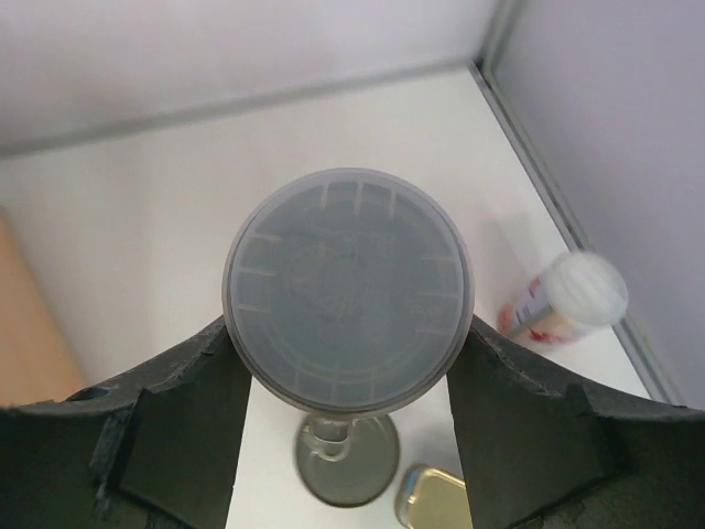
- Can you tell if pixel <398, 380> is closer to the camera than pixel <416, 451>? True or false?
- True
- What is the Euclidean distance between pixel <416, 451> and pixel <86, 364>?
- Roughly 329 millimetres
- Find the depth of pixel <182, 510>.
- Roughly 82 millimetres
